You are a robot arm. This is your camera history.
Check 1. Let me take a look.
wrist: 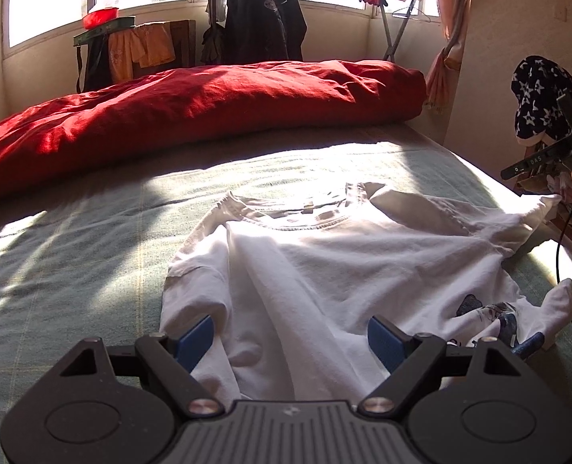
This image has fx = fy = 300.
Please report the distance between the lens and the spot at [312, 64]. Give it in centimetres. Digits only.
83.2
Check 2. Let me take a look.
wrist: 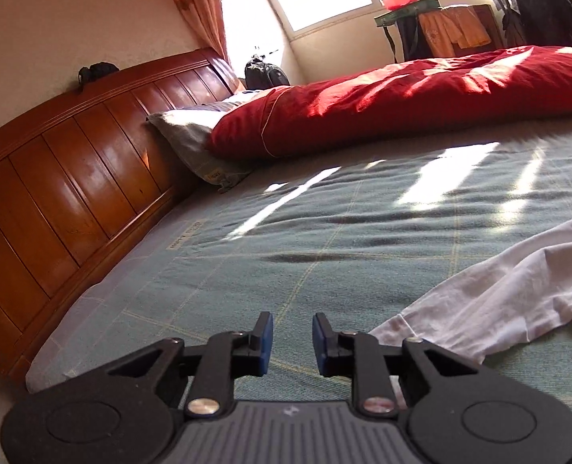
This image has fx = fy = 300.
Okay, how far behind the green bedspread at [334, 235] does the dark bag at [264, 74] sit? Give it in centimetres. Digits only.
114.1
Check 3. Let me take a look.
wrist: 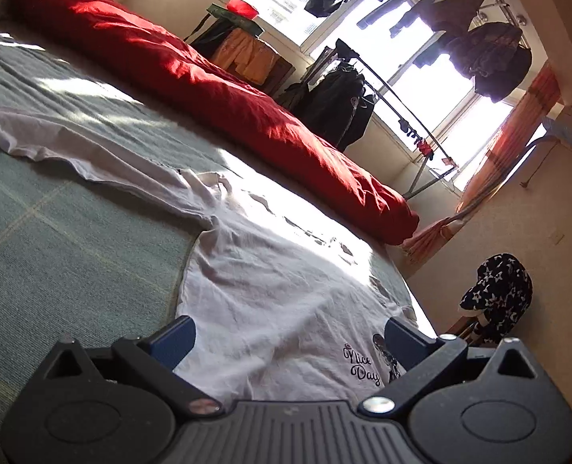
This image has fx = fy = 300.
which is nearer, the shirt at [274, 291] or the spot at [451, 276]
shirt at [274, 291]
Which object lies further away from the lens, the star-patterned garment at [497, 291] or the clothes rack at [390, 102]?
clothes rack
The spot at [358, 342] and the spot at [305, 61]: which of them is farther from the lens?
spot at [305, 61]
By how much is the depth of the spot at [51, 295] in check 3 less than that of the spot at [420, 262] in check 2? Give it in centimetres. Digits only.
14.9
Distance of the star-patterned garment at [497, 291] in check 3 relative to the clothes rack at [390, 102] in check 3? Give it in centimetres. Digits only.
197.9
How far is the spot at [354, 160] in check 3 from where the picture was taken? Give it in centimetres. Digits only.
275.7
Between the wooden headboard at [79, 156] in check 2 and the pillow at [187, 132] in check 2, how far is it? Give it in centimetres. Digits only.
35.8
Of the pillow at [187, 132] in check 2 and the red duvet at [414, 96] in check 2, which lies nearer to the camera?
red duvet
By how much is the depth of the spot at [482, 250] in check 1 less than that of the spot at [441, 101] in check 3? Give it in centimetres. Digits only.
220.6
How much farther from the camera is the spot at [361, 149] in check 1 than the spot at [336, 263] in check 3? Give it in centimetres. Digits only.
13.1
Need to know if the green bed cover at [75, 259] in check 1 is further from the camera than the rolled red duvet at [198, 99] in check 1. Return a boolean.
False
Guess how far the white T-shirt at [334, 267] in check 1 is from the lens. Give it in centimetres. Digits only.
30.3
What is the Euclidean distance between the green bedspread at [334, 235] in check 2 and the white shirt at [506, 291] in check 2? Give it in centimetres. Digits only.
23.4
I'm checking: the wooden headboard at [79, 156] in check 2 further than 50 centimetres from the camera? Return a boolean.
True
